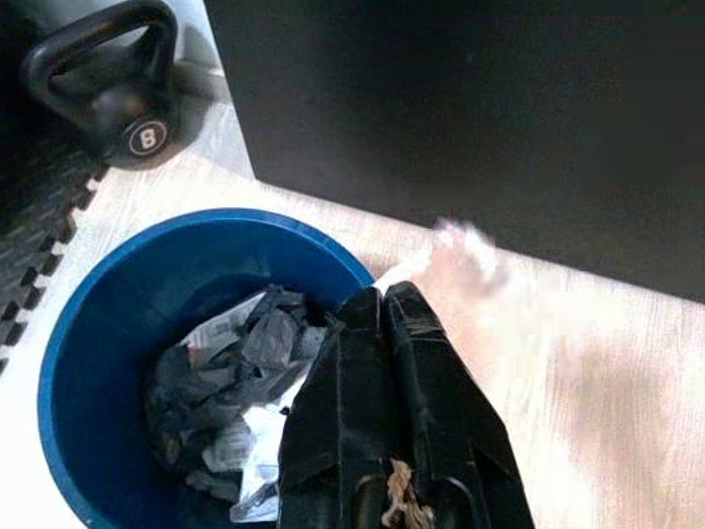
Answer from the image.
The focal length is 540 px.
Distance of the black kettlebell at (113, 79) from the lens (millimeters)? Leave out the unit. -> 722
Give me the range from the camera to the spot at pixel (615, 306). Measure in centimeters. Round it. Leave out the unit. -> 73
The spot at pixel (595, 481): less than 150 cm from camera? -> Yes
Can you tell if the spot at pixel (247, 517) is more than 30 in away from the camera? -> No
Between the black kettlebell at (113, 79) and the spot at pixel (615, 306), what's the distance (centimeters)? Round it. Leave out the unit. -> 75
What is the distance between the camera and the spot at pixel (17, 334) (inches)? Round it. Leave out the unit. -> 29
